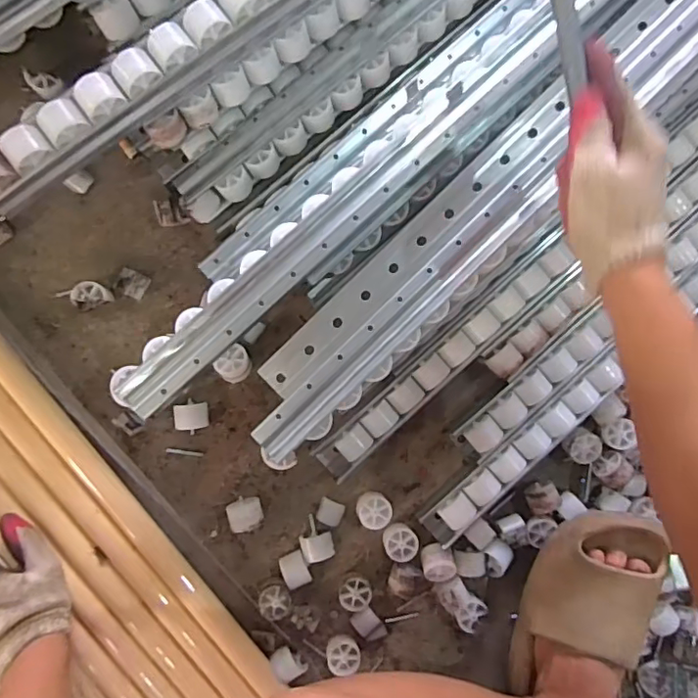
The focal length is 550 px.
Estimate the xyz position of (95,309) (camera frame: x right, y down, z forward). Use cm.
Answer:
(-25.9, -4.0, 55.9)

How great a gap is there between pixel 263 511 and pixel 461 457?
0.22 metres

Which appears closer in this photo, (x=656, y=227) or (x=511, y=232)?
(x=656, y=227)

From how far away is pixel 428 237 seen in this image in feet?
1.64

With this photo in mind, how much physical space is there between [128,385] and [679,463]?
40.8 cm

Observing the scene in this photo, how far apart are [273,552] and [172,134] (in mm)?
429

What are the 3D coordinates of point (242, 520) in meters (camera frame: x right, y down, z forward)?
(-0.108, 0.174, 0.553)

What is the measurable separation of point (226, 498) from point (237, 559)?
0.07m

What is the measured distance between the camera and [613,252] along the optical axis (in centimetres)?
36.1

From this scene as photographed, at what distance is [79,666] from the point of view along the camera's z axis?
21.04 inches

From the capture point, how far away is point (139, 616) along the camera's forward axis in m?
0.55

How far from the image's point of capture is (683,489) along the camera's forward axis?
1.125ft

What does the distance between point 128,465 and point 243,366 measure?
0.519 feet

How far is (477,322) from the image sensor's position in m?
0.57

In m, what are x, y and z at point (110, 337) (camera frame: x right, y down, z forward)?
(-0.247, -0.012, 0.566)

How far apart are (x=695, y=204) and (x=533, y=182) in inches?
9.19

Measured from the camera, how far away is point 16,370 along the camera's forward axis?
21.66 inches

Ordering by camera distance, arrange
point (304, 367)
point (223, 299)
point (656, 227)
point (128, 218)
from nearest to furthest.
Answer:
1. point (656, 227)
2. point (223, 299)
3. point (304, 367)
4. point (128, 218)

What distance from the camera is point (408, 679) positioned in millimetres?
394

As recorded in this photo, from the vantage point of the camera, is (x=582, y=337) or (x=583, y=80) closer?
(x=583, y=80)

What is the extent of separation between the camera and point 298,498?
0.58 meters

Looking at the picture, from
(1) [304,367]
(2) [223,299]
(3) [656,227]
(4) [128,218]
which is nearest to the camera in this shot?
(3) [656,227]

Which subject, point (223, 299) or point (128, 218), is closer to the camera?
point (223, 299)
